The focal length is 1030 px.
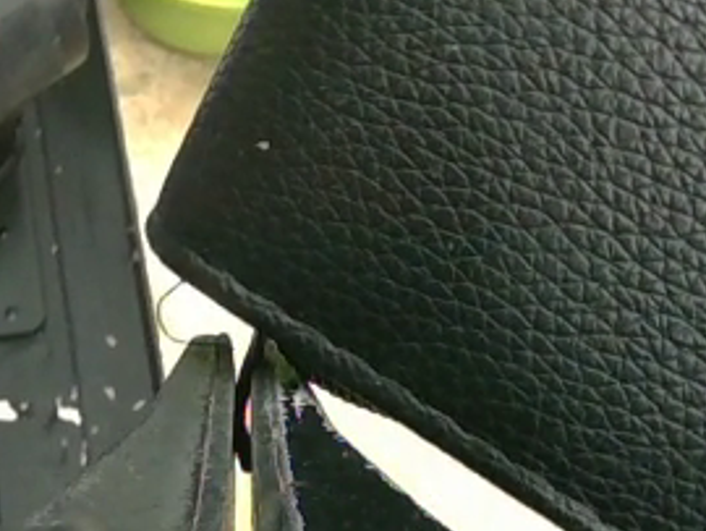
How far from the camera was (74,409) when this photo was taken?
450mm

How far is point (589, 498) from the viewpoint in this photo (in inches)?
4.69

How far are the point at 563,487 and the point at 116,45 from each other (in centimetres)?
46.3

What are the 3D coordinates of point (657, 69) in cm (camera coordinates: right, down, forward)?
(3.2, -2.1, 11.2)

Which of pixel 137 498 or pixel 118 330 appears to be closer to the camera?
pixel 137 498

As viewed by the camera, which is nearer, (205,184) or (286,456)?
(286,456)

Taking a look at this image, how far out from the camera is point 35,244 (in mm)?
470

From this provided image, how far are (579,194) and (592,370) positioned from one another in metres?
0.02

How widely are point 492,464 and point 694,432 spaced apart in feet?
0.07

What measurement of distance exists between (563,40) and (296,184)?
0.03 m

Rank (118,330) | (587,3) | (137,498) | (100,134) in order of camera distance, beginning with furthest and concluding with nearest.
(100,134)
(118,330)
(587,3)
(137,498)

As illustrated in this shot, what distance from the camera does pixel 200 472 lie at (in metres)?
0.09

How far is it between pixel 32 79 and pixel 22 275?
0.11 m

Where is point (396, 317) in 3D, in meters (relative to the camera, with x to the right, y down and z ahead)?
(0.005, 0.006, 0.120)

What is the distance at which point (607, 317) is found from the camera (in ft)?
0.38

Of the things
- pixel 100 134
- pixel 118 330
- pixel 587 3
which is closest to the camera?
pixel 587 3

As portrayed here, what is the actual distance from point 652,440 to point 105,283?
394 mm

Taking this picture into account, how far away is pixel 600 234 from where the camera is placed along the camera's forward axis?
0.379 feet

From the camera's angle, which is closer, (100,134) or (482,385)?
(482,385)

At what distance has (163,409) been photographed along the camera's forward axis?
0.364ft

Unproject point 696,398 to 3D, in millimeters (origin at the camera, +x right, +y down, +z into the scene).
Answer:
(37, 14, 116)

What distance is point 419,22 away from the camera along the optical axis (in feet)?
0.37

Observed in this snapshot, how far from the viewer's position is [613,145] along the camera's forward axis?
114mm
